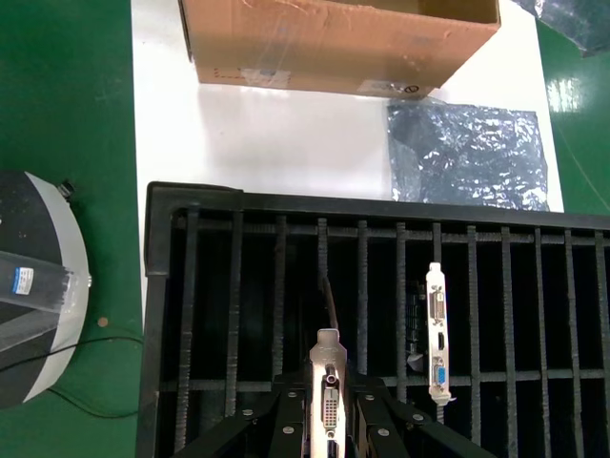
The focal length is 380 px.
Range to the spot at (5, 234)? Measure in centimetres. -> 75.5 centimetres.
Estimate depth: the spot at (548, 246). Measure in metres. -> 0.388 metres.
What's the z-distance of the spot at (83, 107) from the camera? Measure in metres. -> 0.961 metres.
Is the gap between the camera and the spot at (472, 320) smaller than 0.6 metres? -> Yes.
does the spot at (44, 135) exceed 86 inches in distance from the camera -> No.
